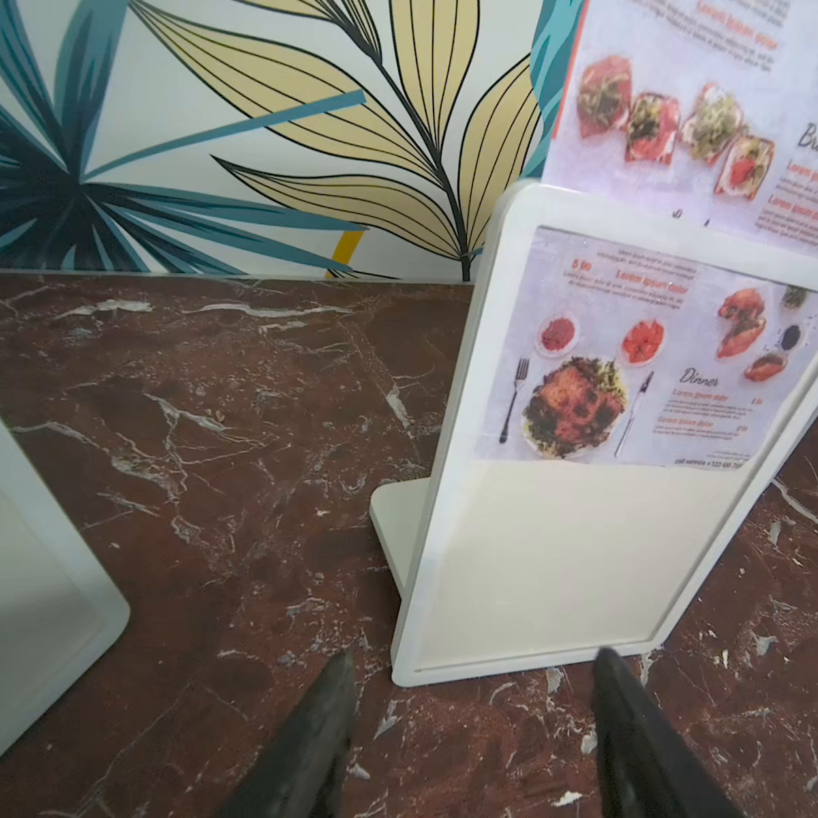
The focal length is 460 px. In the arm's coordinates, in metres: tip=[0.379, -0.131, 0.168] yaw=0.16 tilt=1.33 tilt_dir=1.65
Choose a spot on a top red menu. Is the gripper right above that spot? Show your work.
Top red menu: at (716, 126)
Where the gripper would land: (358, 817)
Error right in the picture: about 0.048 m
Error up in the picture: about 0.118 m
Picture right, in the arm's axes = (cos(yaw), sin(yaw)) = (cos(0.16), sin(0.16)) = (0.987, 0.159)
Picture up, in the arm's axes = (-sin(yaw), cos(yaw)) = (-0.159, 0.987)
Move = error right * picture right + error up * picture up = 0.048 * (0.987, 0.159) + 0.118 * (-0.159, 0.987) = (0.029, 0.124) m
Goal = tip + move = (0.379, -0.131) + (0.029, 0.124) = (0.408, -0.007) m
Length of the move = sqrt(0.029^2 + 0.124^2) = 0.127 m
Lined up (within 0.02 m)? 0.127 >= 0.02, so no
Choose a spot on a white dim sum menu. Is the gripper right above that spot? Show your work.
White dim sum menu: at (657, 353)
Where the gripper would land: (358, 817)
Error right in the picture: about 0.065 m
Error up in the picture: about 0.103 m
Picture right, in the arm's axes = (cos(yaw), sin(yaw)) = (cos(0.16), sin(0.16)) = (0.987, 0.159)
Picture up, in the arm's axes = (-sin(yaw), cos(yaw)) = (-0.159, 0.987)
Move = error right * picture right + error up * picture up = 0.065 * (0.987, 0.159) + 0.103 * (-0.159, 0.987) = (0.048, 0.112) m
Goal = tip + move = (0.379, -0.131) + (0.048, 0.112) = (0.427, -0.019) m
Length of the move = sqrt(0.048^2 + 0.112^2) = 0.122 m
Lined up (within 0.02 m)? 0.122 >= 0.02, so no
